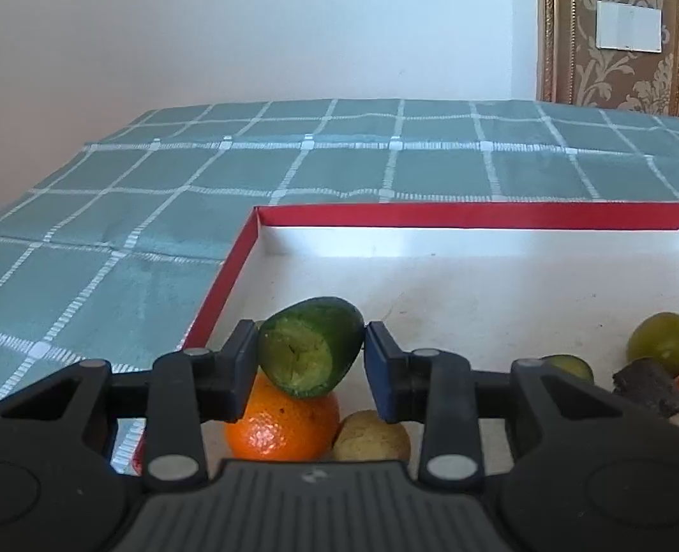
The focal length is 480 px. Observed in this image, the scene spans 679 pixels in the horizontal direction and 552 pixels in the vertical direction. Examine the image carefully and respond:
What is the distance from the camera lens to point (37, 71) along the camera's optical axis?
2.279ft

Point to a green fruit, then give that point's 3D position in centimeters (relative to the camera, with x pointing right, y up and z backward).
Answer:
(660, 343), at (14.6, -3.5, -18.0)

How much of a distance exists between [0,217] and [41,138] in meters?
0.504

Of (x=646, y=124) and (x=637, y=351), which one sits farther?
(x=646, y=124)

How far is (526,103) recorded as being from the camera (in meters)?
0.555

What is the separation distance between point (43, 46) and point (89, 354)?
74.7cm

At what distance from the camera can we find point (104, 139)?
1.747ft

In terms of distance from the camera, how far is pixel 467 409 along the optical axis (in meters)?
0.082

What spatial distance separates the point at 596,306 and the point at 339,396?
0.153m

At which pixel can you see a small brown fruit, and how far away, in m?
(369, 441), 0.161 m

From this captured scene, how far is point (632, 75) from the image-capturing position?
0.740 metres

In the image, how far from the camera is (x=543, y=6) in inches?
25.62

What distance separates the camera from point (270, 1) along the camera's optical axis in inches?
27.33

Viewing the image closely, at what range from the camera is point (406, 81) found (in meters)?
0.796

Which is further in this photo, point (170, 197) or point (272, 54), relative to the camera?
point (272, 54)

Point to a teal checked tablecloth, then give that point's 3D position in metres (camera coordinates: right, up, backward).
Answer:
[173,207], at (-0.136, 0.054, -0.373)

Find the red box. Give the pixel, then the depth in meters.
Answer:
(480, 215), 0.280 meters

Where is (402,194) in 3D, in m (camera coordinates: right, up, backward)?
(0.051, 0.064, -0.372)

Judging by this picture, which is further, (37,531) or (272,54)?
(272,54)

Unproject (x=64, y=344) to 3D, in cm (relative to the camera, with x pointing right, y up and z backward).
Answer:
(-15.8, -4.4, -24.3)

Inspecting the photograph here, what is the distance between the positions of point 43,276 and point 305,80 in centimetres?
61.3
